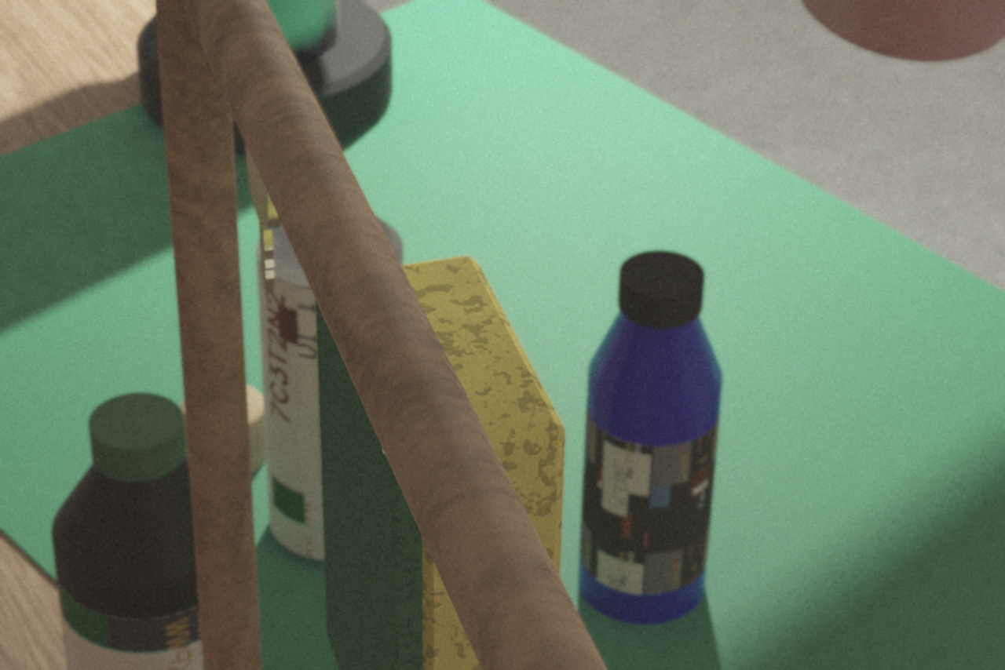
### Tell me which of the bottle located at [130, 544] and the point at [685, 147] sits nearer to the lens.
the bottle located at [130, 544]

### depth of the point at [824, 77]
104.7 inches

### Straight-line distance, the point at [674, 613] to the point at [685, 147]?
13.7 inches

